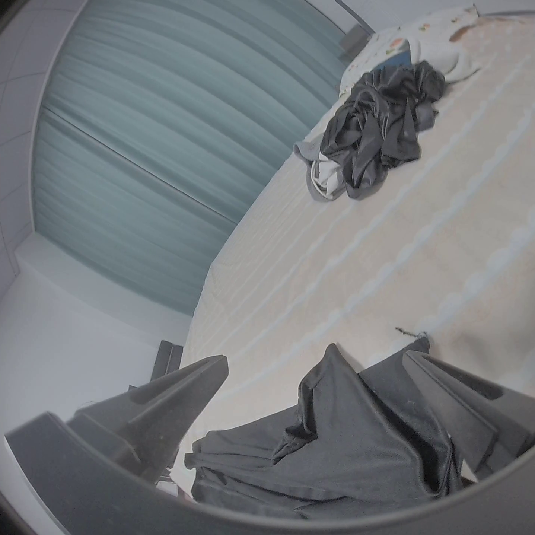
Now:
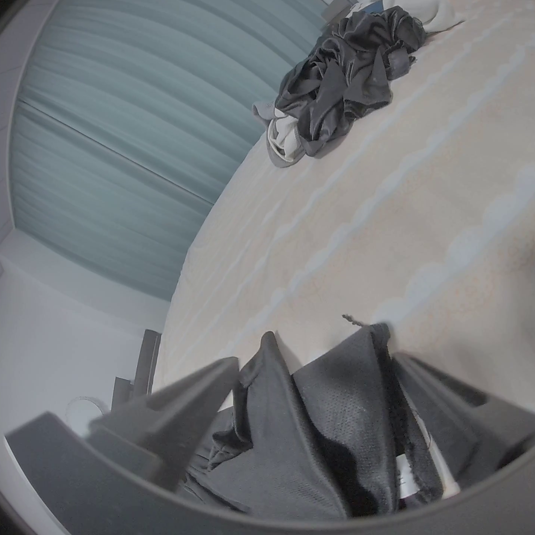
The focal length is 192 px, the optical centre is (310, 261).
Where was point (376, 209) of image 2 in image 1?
[414, 253]
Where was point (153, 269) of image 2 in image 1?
[172, 282]
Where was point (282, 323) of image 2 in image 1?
[342, 336]
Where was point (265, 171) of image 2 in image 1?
[301, 201]
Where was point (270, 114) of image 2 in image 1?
[314, 156]
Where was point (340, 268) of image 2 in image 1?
[390, 295]
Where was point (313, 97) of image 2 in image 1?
[354, 148]
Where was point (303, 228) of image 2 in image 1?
[353, 261]
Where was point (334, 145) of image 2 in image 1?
[372, 191]
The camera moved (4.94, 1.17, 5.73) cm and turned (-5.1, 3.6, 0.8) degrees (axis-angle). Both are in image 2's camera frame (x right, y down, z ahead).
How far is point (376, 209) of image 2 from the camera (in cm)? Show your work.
Match in image 1: (414, 253)
Lens distortion: too large to triangulate
Estimated depth ≈ 13.9 cm
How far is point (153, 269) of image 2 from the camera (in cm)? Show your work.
Match in image 1: (172, 282)
Lens distortion: too large to triangulate
Estimated depth ≈ 172.2 cm
